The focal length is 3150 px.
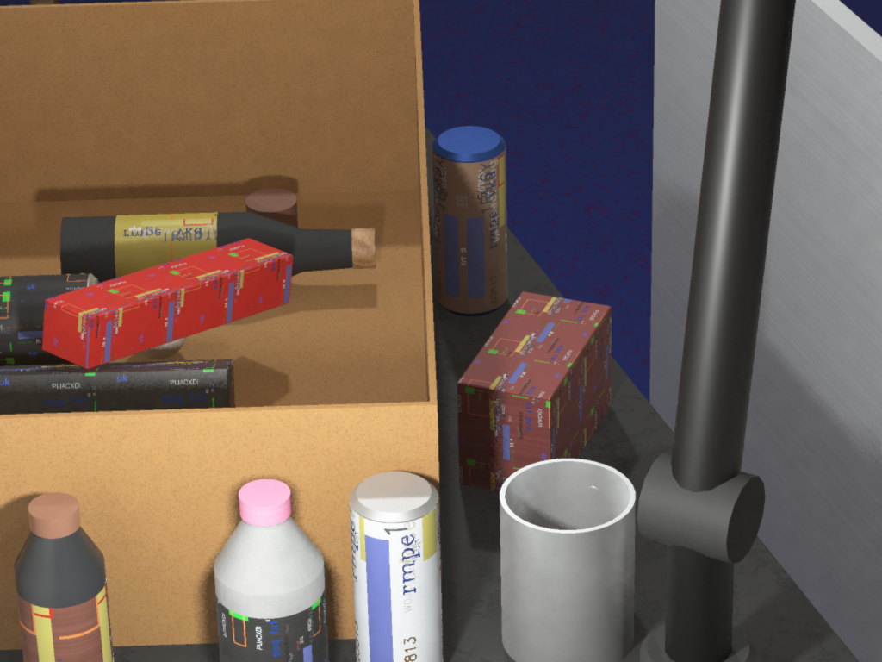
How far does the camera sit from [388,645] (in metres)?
1.898

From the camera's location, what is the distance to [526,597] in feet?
6.290

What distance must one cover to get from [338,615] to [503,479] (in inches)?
7.66

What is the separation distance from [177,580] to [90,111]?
604 millimetres

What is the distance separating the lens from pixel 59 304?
210.7cm

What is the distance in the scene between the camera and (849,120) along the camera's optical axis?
2.461 m

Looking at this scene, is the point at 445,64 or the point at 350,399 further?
the point at 445,64

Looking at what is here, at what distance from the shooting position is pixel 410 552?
1.866 meters

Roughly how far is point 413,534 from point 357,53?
2.163 ft

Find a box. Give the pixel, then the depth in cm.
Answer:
(534, 388), 207.5 cm

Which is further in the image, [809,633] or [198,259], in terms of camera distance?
[198,259]

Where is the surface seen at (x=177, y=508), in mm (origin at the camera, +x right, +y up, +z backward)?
(-161, -108, -1922)

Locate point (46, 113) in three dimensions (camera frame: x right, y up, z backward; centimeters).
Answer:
(-30.7, 16.9, -244.6)

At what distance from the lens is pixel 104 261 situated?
91.06 inches

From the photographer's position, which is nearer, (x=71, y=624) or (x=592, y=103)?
(x=71, y=624)

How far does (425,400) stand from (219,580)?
408mm

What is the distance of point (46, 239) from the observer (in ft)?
7.975

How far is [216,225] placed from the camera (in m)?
2.321
